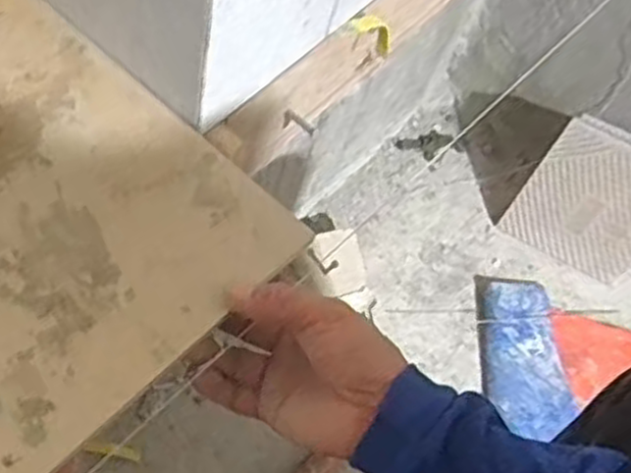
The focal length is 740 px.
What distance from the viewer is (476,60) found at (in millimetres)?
979

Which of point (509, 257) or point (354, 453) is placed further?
point (509, 257)

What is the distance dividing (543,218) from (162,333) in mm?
636

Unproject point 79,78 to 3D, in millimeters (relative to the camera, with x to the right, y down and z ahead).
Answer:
(-150, -100, 470)

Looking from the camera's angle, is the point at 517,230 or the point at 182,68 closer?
the point at 182,68

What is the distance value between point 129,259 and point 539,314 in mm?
595

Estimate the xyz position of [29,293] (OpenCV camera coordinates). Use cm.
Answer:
(-15.8, 3.1, 39.3)

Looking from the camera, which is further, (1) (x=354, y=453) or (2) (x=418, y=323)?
(2) (x=418, y=323)

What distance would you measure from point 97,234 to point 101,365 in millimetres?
81

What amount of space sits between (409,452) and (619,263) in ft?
2.06

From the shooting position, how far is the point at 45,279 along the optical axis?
1.311ft

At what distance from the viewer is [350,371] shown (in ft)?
1.28

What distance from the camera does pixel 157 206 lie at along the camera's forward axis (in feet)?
1.43

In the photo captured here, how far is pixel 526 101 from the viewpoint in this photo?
966 mm

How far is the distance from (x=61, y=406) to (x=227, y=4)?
0.23 metres

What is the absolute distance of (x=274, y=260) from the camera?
43.1 cm

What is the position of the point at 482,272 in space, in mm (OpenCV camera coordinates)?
(188, 48, 930)

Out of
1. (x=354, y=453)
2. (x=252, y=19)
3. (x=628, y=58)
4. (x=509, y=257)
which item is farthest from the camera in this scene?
(x=509, y=257)

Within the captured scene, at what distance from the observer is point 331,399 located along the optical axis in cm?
39.4

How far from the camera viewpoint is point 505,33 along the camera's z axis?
935 mm

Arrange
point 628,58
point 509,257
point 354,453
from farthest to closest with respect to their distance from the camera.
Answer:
1. point 509,257
2. point 628,58
3. point 354,453

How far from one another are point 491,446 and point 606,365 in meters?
0.57

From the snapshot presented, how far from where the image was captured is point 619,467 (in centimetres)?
37.2
